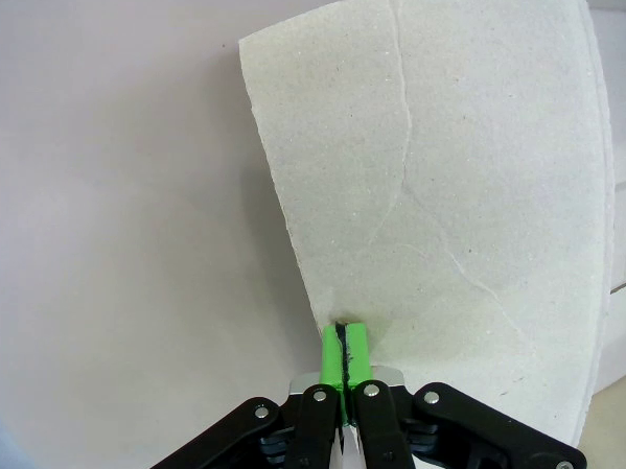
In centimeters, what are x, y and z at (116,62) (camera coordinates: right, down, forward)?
(-10.8, -9.5, 17.3)

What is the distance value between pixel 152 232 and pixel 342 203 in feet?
0.395

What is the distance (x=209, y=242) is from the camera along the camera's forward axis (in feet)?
0.681

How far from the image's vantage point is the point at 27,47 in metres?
0.163

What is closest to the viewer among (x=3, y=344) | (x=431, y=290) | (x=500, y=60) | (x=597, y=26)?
(x=500, y=60)

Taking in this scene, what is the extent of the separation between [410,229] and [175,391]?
20.0cm

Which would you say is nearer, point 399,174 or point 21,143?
point 399,174

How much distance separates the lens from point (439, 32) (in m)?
0.115

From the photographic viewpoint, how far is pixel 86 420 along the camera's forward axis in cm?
24.8

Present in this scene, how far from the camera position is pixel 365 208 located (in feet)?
0.466

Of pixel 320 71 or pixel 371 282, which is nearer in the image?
pixel 320 71

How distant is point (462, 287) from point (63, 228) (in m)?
0.224

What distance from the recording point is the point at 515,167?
128 mm

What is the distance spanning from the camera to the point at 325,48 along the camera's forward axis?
0.124m

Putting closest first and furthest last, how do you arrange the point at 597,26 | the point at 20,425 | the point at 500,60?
the point at 500,60, the point at 597,26, the point at 20,425

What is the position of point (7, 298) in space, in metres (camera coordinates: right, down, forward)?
(-0.226, 0.046, 0.212)

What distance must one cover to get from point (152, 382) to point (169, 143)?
16.4 centimetres

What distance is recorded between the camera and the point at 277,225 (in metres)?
0.207

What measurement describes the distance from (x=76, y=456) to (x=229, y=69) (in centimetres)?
35.7

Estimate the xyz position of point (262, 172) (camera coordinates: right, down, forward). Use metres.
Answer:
(-0.027, -0.033, 0.197)

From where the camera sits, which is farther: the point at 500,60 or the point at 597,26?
the point at 597,26

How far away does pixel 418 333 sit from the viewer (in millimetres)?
154

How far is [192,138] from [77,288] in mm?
126
